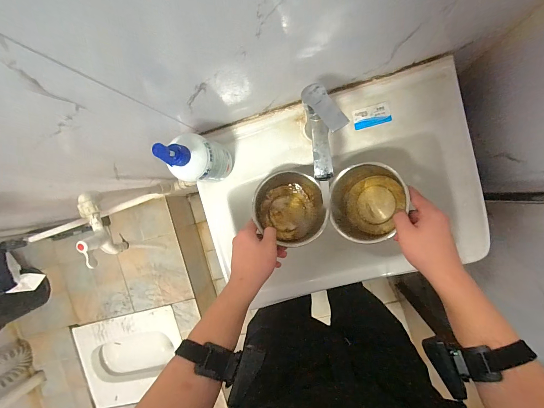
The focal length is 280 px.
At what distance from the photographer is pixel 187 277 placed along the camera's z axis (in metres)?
1.225

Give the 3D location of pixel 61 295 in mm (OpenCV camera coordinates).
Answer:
(-967, 421, 1326)

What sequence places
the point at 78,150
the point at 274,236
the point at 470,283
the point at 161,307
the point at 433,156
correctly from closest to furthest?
the point at 470,283, the point at 274,236, the point at 433,156, the point at 78,150, the point at 161,307

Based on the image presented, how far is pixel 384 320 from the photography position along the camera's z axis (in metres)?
0.743

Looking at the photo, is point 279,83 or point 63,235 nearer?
point 279,83

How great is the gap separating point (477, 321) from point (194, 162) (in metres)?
0.435

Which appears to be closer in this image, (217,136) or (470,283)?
(470,283)

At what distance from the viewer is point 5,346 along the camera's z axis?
123.0cm

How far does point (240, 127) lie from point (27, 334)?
1467 mm

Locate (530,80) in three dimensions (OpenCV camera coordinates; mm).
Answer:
(401, -191, 418)

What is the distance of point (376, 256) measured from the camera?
1.763 feet

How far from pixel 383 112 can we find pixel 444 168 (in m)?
0.149

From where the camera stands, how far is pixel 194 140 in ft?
1.435

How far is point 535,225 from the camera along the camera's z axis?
493 millimetres

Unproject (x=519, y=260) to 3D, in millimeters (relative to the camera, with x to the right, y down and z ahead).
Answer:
(521, 119, 557)

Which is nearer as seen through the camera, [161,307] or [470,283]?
[470,283]

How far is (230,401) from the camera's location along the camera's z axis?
34.7 centimetres

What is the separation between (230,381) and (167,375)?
0.079m

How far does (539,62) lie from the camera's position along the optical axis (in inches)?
15.61

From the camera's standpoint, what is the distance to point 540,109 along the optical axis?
41.5cm

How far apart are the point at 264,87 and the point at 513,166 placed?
48.3 cm

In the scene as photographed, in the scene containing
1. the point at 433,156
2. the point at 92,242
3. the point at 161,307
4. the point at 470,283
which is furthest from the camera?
the point at 161,307

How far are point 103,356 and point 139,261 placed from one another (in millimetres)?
535
